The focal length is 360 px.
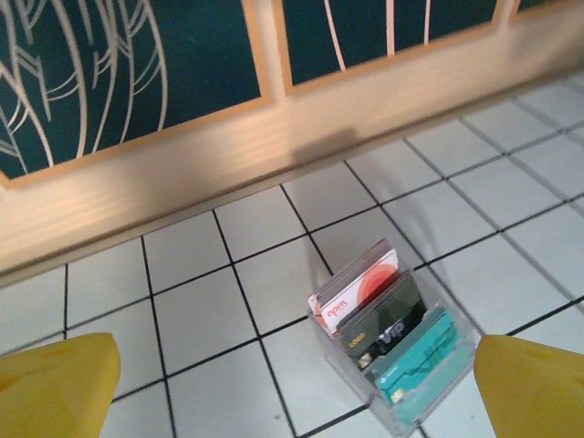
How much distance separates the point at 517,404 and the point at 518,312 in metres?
0.330

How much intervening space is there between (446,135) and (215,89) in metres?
0.339

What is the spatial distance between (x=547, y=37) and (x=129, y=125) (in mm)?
640

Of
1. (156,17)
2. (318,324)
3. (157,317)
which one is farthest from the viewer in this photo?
(157,317)

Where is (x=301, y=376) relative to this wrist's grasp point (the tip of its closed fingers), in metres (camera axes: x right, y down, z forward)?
(0.009, 0.112, 0.246)

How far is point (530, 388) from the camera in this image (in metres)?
0.074

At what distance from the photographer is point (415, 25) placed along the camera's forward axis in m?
0.466

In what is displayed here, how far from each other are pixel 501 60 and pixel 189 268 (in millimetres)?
565

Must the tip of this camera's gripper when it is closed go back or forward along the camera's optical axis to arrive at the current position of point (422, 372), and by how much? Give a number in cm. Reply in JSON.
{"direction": "forward", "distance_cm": 20.6}

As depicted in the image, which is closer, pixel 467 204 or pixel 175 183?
pixel 467 204

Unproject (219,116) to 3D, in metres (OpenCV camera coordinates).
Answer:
(-0.088, -0.130, 0.449)

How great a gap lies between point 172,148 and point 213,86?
9.5cm

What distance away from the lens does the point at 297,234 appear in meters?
0.448

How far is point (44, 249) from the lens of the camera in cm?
48.0

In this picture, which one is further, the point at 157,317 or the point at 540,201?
the point at 540,201

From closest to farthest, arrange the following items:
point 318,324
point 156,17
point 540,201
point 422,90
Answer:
point 318,324 → point 156,17 → point 540,201 → point 422,90

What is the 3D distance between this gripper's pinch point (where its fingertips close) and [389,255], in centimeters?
24.3

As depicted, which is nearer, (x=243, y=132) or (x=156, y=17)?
(x=156, y=17)

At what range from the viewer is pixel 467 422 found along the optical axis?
0.983 feet

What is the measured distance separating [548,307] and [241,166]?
396 mm

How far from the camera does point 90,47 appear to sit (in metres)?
0.349

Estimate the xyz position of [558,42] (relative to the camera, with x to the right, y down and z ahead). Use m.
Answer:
(0.439, -0.292, 0.585)

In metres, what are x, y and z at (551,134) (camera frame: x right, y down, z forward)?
(0.371, -0.123, 0.507)

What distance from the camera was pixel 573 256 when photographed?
1.257 ft

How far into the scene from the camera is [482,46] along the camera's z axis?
530mm

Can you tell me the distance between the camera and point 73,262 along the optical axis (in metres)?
0.463

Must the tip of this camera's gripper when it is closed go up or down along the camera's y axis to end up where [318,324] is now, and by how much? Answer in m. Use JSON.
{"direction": "down", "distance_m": 0.056}
